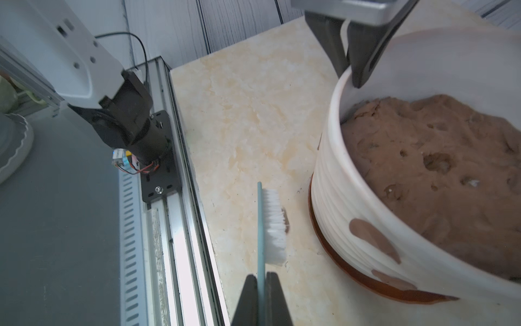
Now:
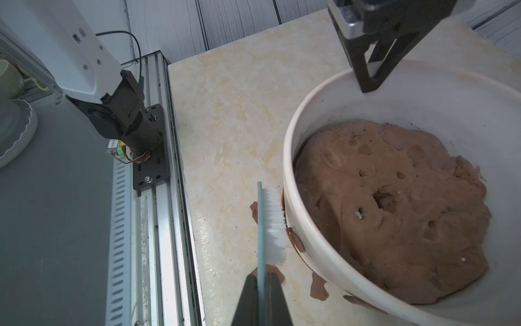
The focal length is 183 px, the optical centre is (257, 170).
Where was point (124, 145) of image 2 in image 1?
[130, 155]
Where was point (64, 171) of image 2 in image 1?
[65, 187]
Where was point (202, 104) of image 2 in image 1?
[210, 108]
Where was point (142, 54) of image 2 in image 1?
[143, 60]
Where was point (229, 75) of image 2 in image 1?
[235, 77]
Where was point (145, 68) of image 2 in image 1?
[146, 74]
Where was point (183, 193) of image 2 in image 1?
[197, 202]
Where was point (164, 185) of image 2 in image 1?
[176, 195]
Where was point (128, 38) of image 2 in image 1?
[127, 42]
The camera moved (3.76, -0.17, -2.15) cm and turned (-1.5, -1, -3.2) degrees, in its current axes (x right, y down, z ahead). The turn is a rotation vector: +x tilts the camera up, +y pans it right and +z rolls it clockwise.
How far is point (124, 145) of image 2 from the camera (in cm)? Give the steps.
Same point in image 1: (130, 155)
Lens distortion: small
Corrected for the turn = (130, 155) rotated by (1.5, 1, 3.2) degrees = (135, 143)
Disparity in x = 135 − 124 = 11 px
Pixels from centre = 135 − 257 = -122 px
Depth = (focal length × move right − pixels from centre × move ahead) / disparity = (183 × 3.76 − (-122) × (-2.15)) / 11 = (688.08 − 262.3) / 11 = 425.78 / 11 = 38.7 cm
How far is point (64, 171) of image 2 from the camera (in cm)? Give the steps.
Same point in image 1: (65, 187)
Lens distortion: small
Corrected for the turn = (65, 187) rotated by (1.5, 1, 3.2) degrees = (71, 171)
Disparity in x = 71 − 64 = 7 px, too small to triangulate
Depth by eye ≈ 40.2 cm
